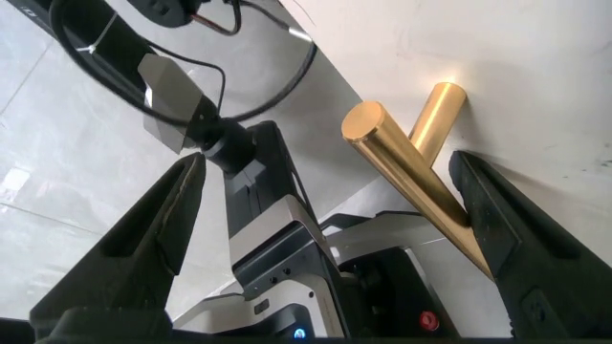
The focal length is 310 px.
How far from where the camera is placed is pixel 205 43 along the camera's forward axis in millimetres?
592

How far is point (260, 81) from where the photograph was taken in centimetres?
67.0
